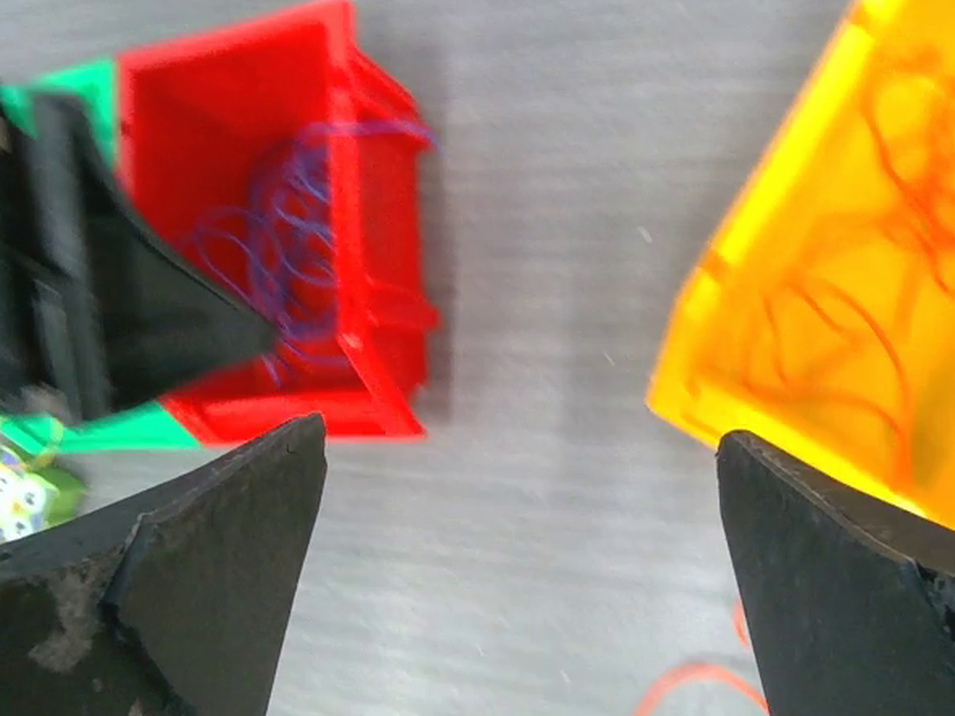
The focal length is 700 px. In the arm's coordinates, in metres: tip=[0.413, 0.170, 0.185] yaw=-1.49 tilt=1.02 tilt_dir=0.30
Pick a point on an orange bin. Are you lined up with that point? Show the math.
Orange bin: at (938, 302)
Going straight down, the gripper lands at: (651, 438)
Offset right in the image ≈ 0.114 m
Offset up in the image ≈ 0.054 m
Image right, in the arm's axes = (cos(yaw), sin(yaw)) = (cos(-1.49), sin(-1.49)) = (0.081, -0.997)
Image up, in the arm's axes = (-sin(yaw), cos(yaw)) = (0.997, 0.081)
Move = offset right × image right + offset up × image up = 0.114 × (0.081, -0.997) + 0.054 × (0.997, 0.081) = (0.063, -0.109) m
Target = tip + move = (0.413, 0.170) + (0.063, -0.109) = (0.476, 0.061) m
Distance to move = √(0.063² + (-0.109)²) = 0.126 m
Lined up (within 0.02 m)? 0.126 ≥ 0.02, so no
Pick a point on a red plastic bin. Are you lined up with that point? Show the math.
Red plastic bin: at (226, 89)
Going straight down, the gripper lands at: (651, 438)
Offset right in the image ≈ -0.188 m
Offset up in the image ≈ 0.163 m
Image right, in the arm's axes = (cos(yaw), sin(yaw)) = (cos(-1.49), sin(-1.49)) = (0.081, -0.997)
Image up, in the arm's axes = (-sin(yaw), cos(yaw)) = (0.997, 0.081)
Move = offset right × image right + offset up × image up = -0.188 × (0.081, -0.997) + 0.163 × (0.997, 0.081) = (0.147, 0.201) m
Target = tip + move = (0.413, 0.170) + (0.147, 0.201) = (0.560, 0.371) m
Distance to move = √(0.147² + 0.201²) = 0.249 m
Lined up (within 0.02 m)? 0.249 ≥ 0.02, so no
